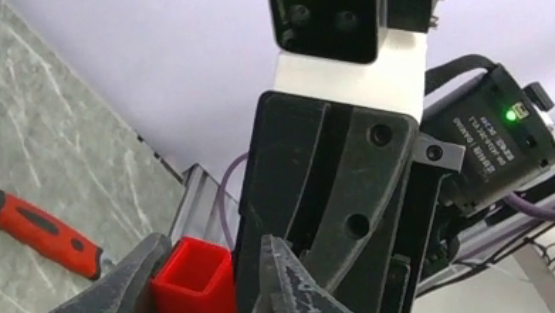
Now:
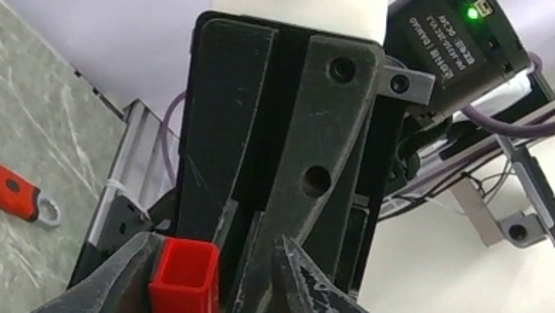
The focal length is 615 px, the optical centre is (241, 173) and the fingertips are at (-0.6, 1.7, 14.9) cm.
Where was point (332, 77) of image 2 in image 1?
[372, 141]
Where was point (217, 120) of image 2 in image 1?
[276, 176]
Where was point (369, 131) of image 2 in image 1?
[407, 192]
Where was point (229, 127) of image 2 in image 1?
[285, 181]
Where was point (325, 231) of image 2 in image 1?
[367, 279]
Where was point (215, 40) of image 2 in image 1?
[275, 111]
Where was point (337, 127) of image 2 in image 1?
[375, 182]
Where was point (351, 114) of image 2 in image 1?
[388, 171]
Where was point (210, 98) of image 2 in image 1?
[271, 158]
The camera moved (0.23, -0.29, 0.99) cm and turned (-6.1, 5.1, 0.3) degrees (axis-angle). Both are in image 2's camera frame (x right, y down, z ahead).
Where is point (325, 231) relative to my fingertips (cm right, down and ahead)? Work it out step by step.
In image 1: (367, 279)
Lens distortion: too large to triangulate
Estimated depth ≈ 18.9 cm
Right of the camera = (x - centre x) · depth / focal length = (325 - 241) · 18.9 / 615 = 2.6 cm
Down from the camera = (y - centre y) · depth / focal length = (231 - 173) · 18.9 / 615 = 1.8 cm
Offset = (right, down, depth) - fingertips = (2.6, 1.8, 18.9) - (-0.6, 1.7, 14.9) = (3.2, 0.1, 4.0) cm
If I closed now, would that point be between the fingertips? no
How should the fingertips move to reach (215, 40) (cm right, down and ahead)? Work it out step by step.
In image 1: (275, 111)
Lens distortion: small
Corrected for the turn = (275, 111) rotated by (6.1, -5.1, -0.3) degrees = (220, 44)
Shift in x = 220 - 215 = 5 px, too small to triangulate
Estimated depth ≈ 18.4 cm
Right of the camera = (x - centre x) · depth / focal length = (215 - 241) · 18.4 / 615 = -0.8 cm
Down from the camera = (y - centre y) · depth / focal length = (40 - 173) · 18.4 / 615 = -4.0 cm
Offset = (right, down, depth) - fingertips = (-0.8, -4.0, 18.4) - (-0.6, 1.7, 14.9) = (-0.2, -5.7, 3.5) cm
If I closed now, would that point be between the fingertips? no
